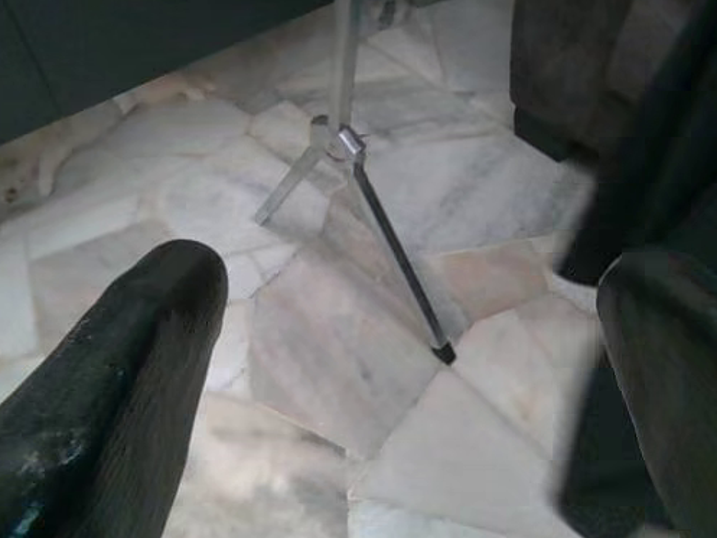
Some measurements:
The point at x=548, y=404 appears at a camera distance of 81.1 centimeters.
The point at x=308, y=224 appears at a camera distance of 97.5 centimeters.
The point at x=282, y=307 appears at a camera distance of 88.1 centimeters.
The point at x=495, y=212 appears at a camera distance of 100.3 centimeters.
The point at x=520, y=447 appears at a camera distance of 77.3 centimeters.
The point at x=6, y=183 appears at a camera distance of 99.6 centimeters.
